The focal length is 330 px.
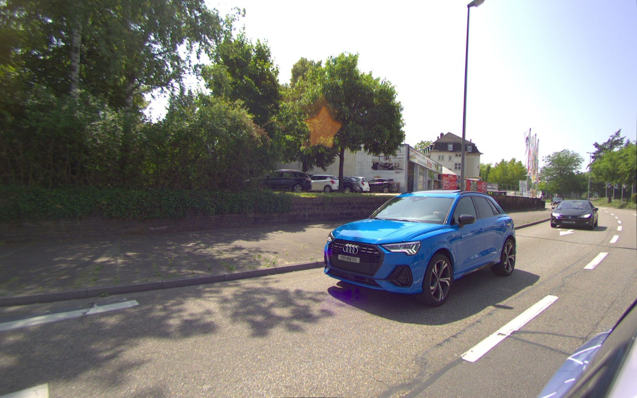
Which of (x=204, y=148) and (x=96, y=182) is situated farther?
(x=204, y=148)

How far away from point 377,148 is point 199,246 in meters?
15.0

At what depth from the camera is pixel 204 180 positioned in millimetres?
11937

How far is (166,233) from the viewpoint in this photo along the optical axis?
1015 centimetres

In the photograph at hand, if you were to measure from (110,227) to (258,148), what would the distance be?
594 centimetres

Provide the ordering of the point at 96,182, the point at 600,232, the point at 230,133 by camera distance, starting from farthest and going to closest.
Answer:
1. the point at 600,232
2. the point at 230,133
3. the point at 96,182

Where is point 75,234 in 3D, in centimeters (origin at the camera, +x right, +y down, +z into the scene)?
(-656, 106, 905)

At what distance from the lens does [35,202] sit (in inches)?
336

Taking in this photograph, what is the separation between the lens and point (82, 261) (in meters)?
6.48

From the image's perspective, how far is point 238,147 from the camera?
11.9 metres

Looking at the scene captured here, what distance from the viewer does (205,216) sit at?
447 inches

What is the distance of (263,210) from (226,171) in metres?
1.99

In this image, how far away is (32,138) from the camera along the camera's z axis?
336 inches

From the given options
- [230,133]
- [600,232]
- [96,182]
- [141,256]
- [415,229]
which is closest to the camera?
[415,229]

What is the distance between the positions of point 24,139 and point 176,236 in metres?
4.51

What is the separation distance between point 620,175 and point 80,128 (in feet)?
210

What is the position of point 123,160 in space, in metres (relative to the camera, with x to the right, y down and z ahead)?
(-5.99, -1.05, 10.34)

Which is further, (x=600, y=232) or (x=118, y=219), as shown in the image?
(x=600, y=232)

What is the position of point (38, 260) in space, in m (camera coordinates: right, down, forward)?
(-5.47, 1.25, 6.53)

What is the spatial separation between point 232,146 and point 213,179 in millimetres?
1424

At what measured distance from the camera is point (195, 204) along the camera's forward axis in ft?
36.1

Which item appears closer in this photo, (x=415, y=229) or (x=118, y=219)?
(x=415, y=229)

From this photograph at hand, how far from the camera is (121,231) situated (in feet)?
32.0
